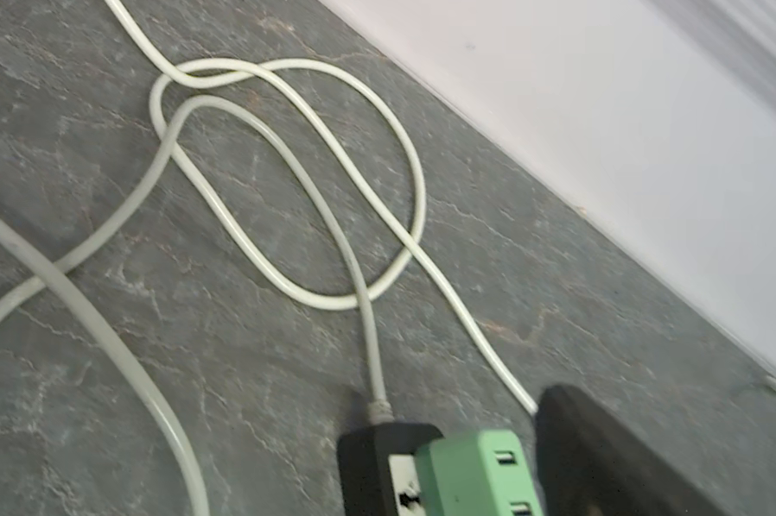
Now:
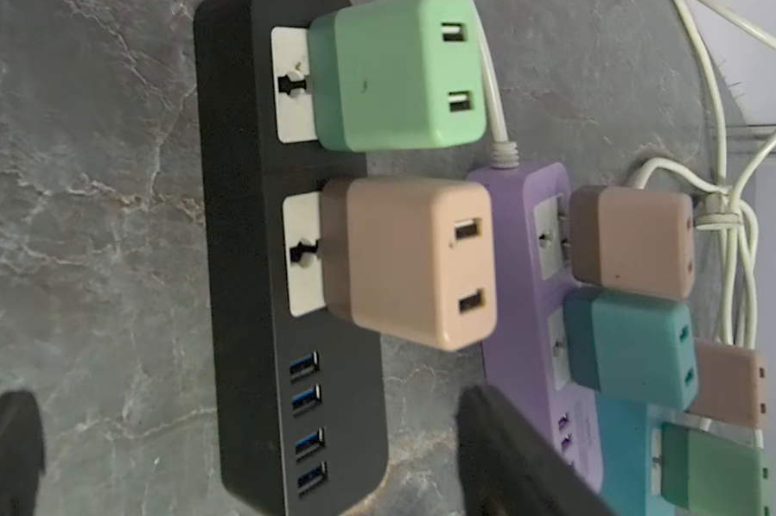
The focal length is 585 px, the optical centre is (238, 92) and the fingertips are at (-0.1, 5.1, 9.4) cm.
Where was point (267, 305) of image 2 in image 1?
out of view
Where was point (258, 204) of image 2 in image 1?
out of view
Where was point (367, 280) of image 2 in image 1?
out of view
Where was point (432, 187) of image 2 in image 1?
out of view
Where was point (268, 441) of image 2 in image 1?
out of view
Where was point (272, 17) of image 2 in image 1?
[388, 448]
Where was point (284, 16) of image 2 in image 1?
[396, 447]
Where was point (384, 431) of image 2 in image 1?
out of view
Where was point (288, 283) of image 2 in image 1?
out of view
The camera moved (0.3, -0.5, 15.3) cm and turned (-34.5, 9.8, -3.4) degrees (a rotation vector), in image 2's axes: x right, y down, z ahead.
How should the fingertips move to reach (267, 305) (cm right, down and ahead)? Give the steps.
Match in image 1: out of view, so can't triangulate
Estimated depth ≈ 17.7 cm
Right of the camera ≈ 0.9 cm
Down from the camera ≈ 6.0 cm
From the fingertips = (right, down, depth) - fingertips = (0.9, 6.0, 17.7) - (-0.1, 5.1, 9.4) = (1.0, 0.9, 8.3) cm
If I closed now, would that point be between the fingertips? no
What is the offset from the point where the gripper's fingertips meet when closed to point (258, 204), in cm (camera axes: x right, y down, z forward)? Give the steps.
Match in image 1: out of view, so can't triangulate
Estimated depth ≈ 17.9 cm
Right of the camera ≈ 0.6 cm
Down from the camera ≈ 3.2 cm
From the fingertips = (right, down, depth) - fingertips = (0.6, 3.2, 17.9) - (-0.1, 5.1, 9.4) = (0.7, -1.9, 8.5) cm
If I closed now, would that point be between the fingertips? no
